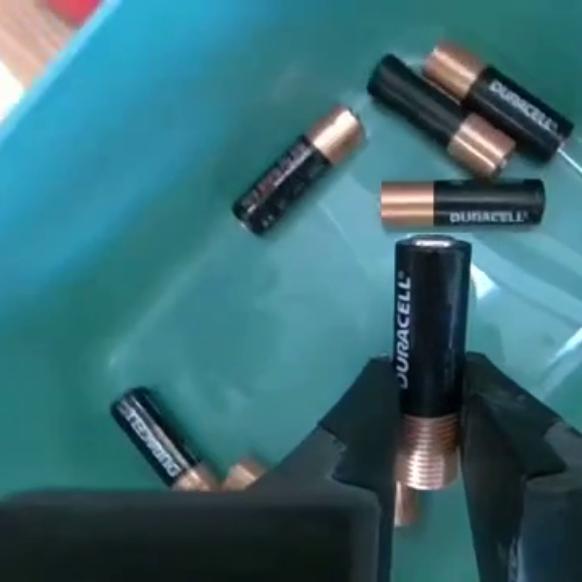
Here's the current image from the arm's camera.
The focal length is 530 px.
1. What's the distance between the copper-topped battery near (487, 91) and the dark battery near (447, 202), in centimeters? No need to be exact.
4 cm
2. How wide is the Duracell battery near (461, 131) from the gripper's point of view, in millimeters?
12 mm
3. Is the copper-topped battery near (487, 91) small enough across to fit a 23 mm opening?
yes
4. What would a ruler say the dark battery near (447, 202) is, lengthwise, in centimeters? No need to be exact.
5 cm
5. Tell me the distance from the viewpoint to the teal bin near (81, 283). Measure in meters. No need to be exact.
0.15 m
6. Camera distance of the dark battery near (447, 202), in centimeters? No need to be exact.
16 cm
